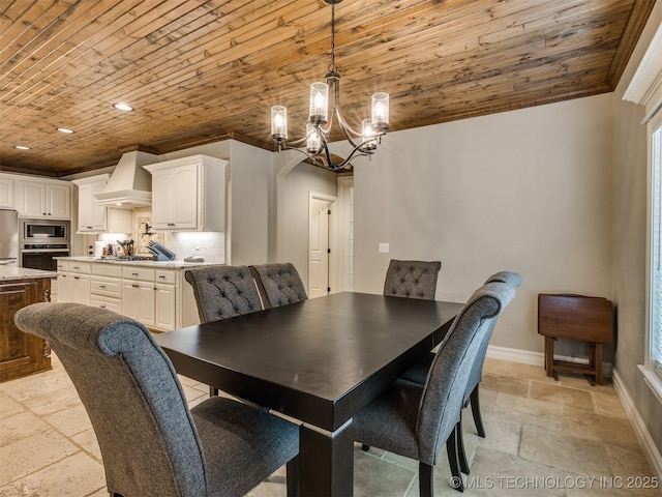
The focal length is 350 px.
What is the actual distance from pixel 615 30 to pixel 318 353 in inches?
108

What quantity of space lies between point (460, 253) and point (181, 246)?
3.83 meters

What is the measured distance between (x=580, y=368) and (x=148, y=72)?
4.50 m

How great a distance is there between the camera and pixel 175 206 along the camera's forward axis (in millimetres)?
4645

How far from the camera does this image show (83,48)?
2.52 m

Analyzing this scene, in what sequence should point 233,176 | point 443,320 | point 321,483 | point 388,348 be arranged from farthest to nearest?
point 233,176 > point 443,320 > point 388,348 > point 321,483

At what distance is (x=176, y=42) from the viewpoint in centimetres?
247

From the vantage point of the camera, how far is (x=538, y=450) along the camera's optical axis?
2029 mm

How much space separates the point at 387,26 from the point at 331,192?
4265mm

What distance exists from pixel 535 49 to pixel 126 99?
363 centimetres

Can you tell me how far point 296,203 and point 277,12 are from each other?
3.54 m

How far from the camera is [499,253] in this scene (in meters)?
3.59

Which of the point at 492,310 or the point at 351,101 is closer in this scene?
the point at 492,310

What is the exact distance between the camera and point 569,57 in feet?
8.46

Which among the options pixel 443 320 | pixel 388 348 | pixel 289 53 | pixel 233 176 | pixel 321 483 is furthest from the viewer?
pixel 233 176

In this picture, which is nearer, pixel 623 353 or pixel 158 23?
pixel 158 23

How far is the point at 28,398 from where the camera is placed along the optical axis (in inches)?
105

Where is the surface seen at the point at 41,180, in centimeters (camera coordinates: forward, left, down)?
(641, 532, -125)

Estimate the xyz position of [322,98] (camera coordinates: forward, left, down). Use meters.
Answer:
(1.98, 0.05, -0.85)

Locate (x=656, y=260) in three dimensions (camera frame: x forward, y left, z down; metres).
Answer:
(2.03, -1.89, 0.07)

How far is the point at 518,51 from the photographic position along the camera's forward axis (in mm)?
2498

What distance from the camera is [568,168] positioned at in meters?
3.25
